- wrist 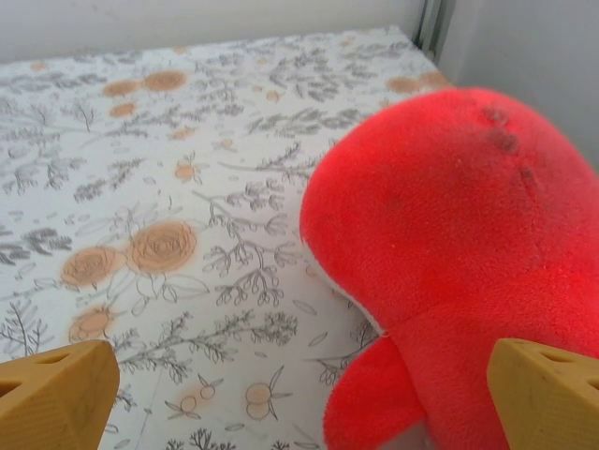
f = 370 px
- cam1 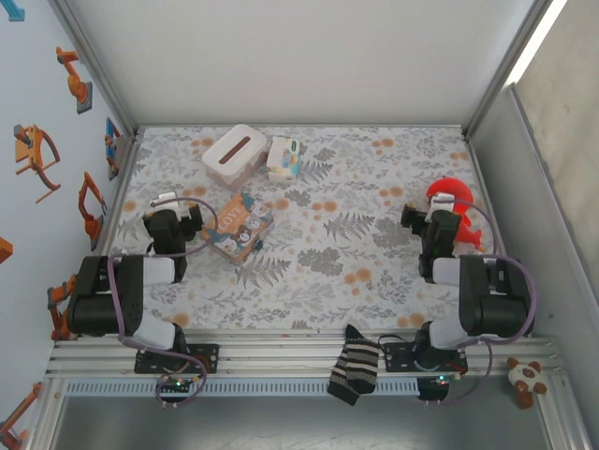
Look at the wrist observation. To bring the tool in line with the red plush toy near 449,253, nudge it right.
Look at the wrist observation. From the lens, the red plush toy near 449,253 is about 12.7 centimetres away.
